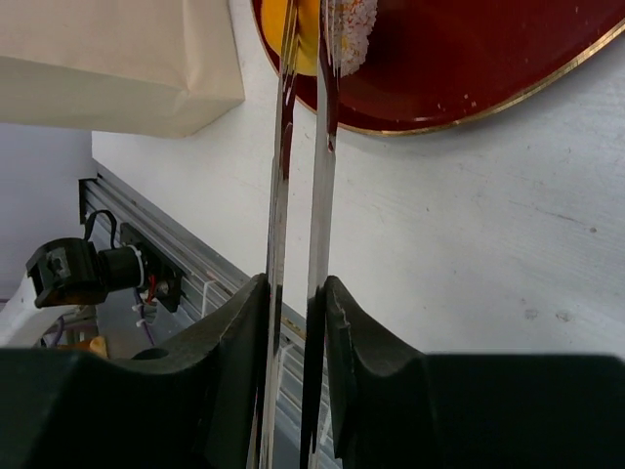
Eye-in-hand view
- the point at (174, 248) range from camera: 0.528 meters
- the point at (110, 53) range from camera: 0.276 meters
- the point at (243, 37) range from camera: 0.357 meters
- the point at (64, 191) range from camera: 0.744 meters
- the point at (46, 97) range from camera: 0.284 meters
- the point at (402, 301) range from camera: 0.273 meters
